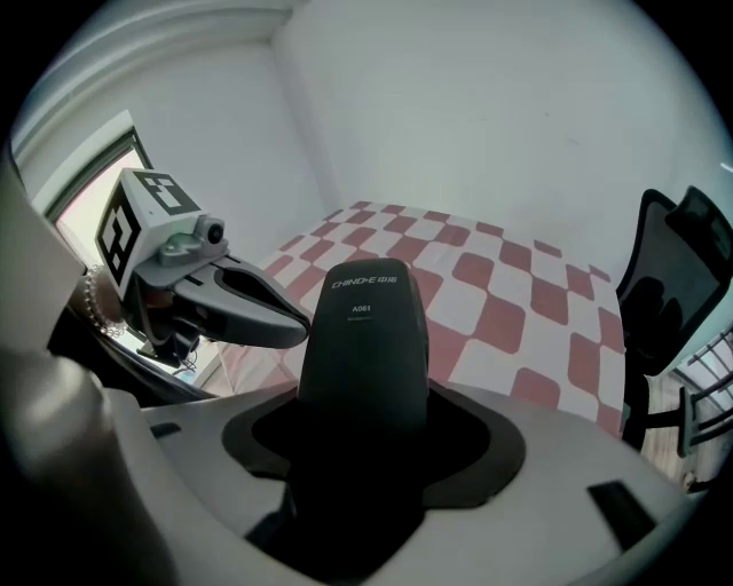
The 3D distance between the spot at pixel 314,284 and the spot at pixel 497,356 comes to 32.4 centimetres.
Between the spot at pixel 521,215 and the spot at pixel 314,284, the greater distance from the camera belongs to the spot at pixel 521,215.
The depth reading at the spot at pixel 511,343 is 18.3 centimetres.
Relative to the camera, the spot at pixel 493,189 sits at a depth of 65.8 centimetres.
